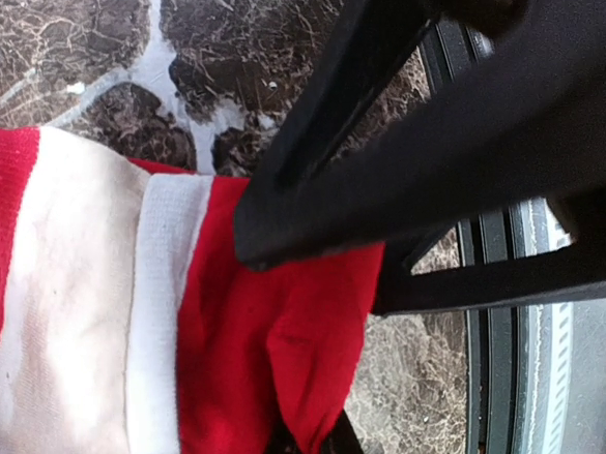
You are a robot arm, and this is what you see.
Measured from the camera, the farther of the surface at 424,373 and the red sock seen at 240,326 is the surface at 424,373.
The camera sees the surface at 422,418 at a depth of 12.9 cm.
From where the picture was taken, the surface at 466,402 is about 14.2 cm away.
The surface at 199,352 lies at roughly 7.9 cm from the camera.
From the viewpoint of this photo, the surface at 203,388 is 7.8 cm away.
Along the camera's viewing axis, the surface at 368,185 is 4.4 cm out.
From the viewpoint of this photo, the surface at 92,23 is 8.1 cm away.
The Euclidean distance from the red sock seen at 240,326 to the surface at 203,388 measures 2.0 cm.
